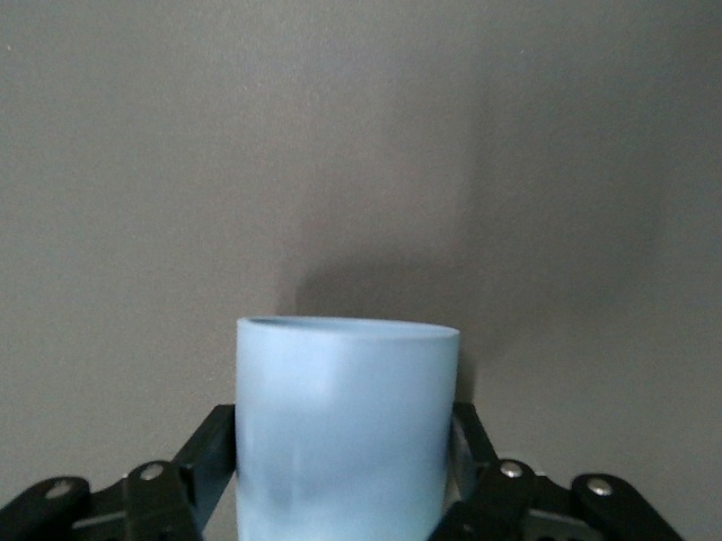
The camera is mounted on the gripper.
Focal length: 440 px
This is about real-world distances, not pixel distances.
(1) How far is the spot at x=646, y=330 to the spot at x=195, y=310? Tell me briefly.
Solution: Just about 19.4 cm.
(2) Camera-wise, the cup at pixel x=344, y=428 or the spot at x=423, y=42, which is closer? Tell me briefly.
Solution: The nearer one is the cup at pixel x=344, y=428.
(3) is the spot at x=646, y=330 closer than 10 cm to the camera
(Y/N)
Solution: N
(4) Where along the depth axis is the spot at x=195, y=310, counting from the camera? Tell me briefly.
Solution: Roughly 19.2 cm.
